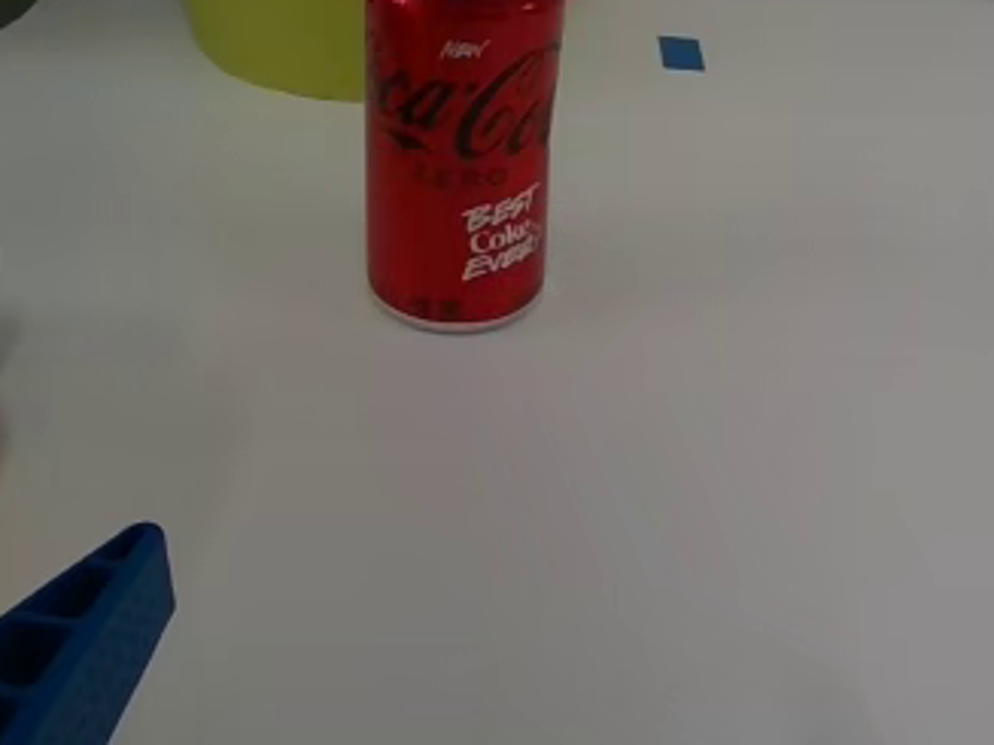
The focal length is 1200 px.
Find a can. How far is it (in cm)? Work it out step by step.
Location: (463, 129)
Edge pixels: (366, 127), (551, 127)
Size in pixels = 551 - 366 = 185 px
Real size ≈ 4.9 cm
Depth = focal length × real size / size in pixels = 1200 × 4.9 / 185 = 31.8 cm
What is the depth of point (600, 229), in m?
0.398
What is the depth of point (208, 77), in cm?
47.2
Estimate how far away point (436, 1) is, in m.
0.288
